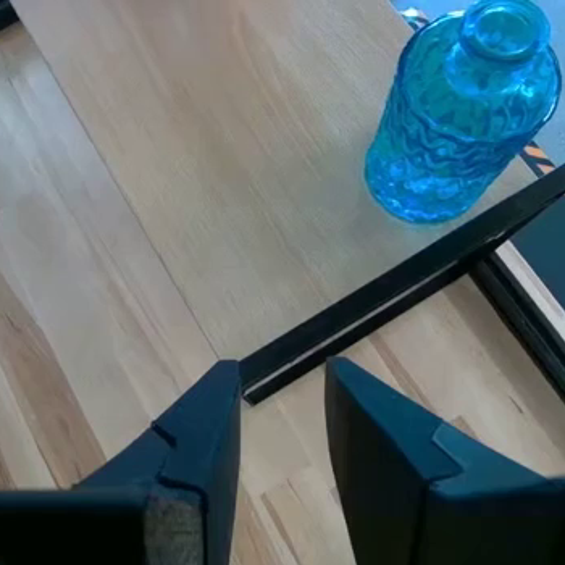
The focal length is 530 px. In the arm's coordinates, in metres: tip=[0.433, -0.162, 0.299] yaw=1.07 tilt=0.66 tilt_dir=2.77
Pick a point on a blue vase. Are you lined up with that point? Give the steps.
Blue vase: pixel (475, 89)
Going straight down, the gripper lands at: (286, 431)
Gap right in the image ≈ 0.073 m
Gap up in the image ≈ 0.113 m
Image right, in the arm's axes = (cos(yaw), sin(yaw)) = (cos(1.07), sin(1.07)) = (0.480, 0.877)
Image up, in the arm's axes = (-sin(yaw), cos(yaw)) = (-0.877, 0.480)
Move = gap right * image right + gap up * image up = 0.073 * (0.480, 0.877) + 0.113 * (-0.877, 0.480) = (-0.064, 0.118) m
Goal = tip + move = (0.433, -0.162) + (-0.064, 0.118) = (0.369, -0.044) m
Length of the move = sqrt((-0.064)^2 + 0.118^2) = 0.134 m
Lined up (within 0.02 m)? 0.134 >= 0.02, so no
